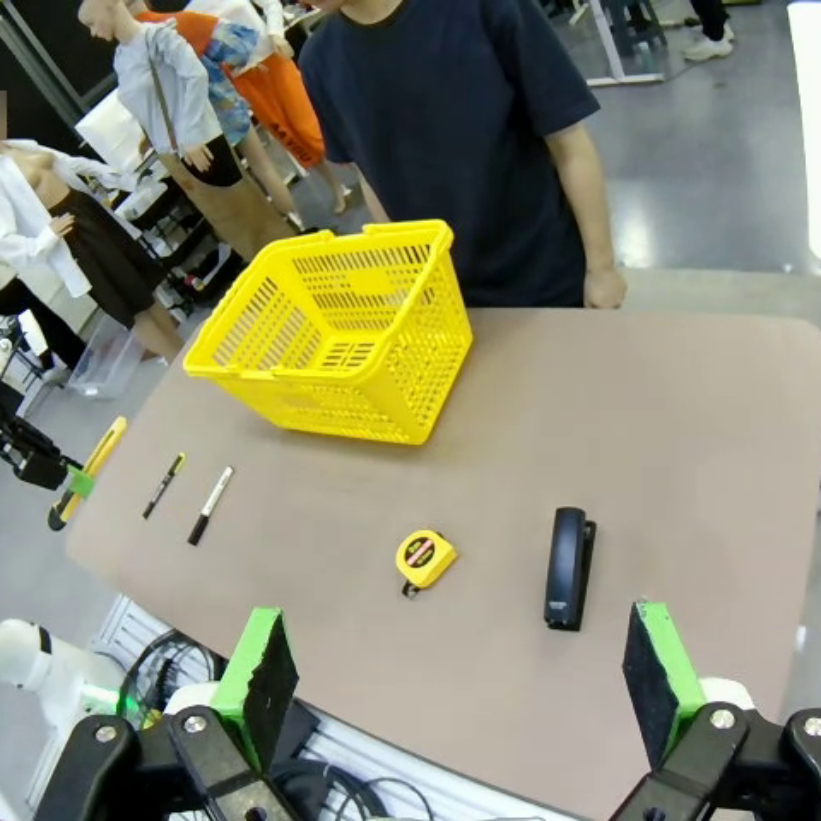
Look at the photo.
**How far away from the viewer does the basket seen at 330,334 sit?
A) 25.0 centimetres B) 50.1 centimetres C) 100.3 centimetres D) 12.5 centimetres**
C

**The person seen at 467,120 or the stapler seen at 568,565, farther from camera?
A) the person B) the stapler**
A

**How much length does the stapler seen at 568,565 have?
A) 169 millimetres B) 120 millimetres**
B

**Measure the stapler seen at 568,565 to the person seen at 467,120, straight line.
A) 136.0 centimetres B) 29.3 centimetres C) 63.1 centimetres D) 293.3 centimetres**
C

